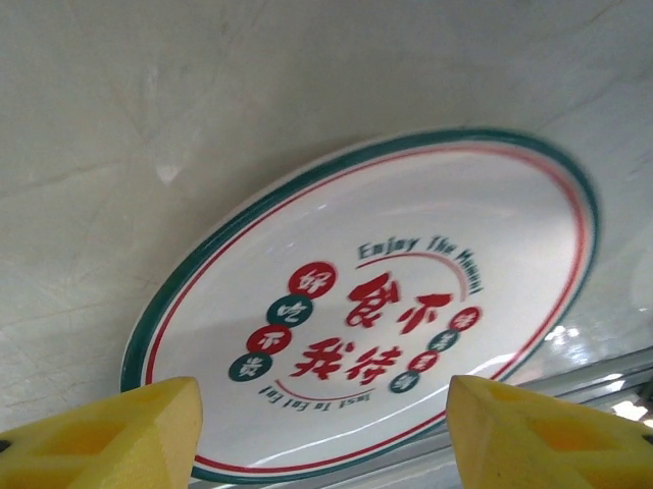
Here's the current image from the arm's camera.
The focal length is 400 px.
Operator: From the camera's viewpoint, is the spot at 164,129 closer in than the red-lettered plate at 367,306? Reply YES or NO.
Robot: YES
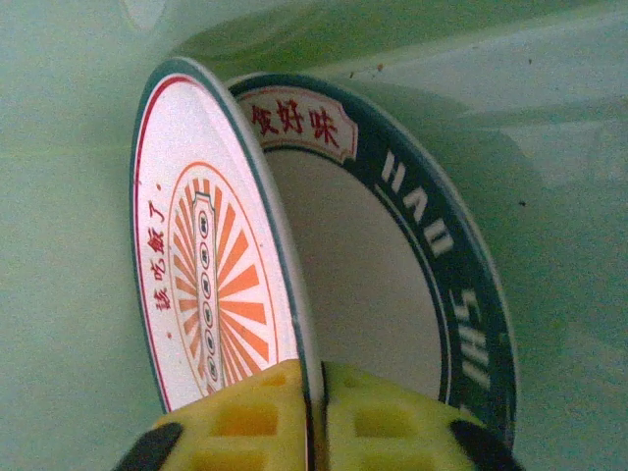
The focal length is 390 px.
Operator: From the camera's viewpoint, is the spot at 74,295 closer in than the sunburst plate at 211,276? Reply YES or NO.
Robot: NO
